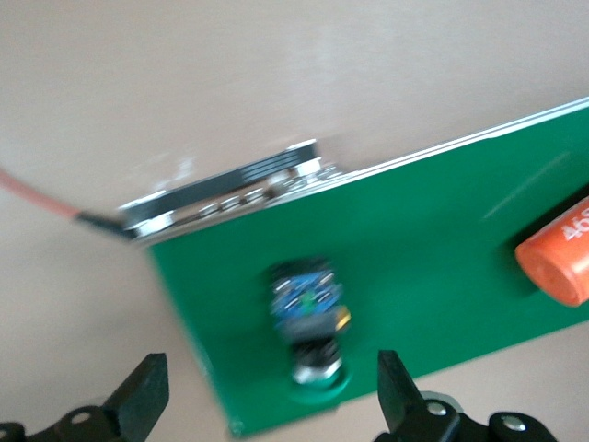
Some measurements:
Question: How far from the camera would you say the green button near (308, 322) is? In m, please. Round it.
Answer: 0.22m.

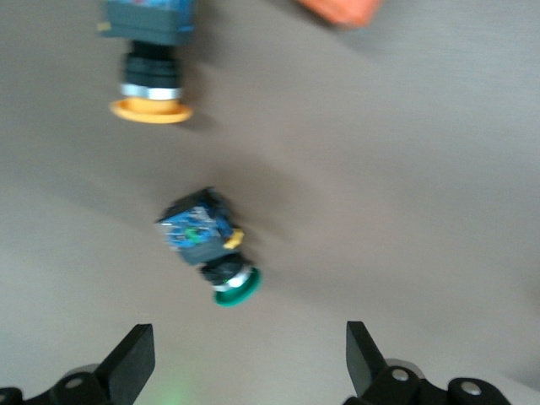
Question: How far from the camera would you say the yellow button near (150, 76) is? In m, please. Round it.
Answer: 0.16m.

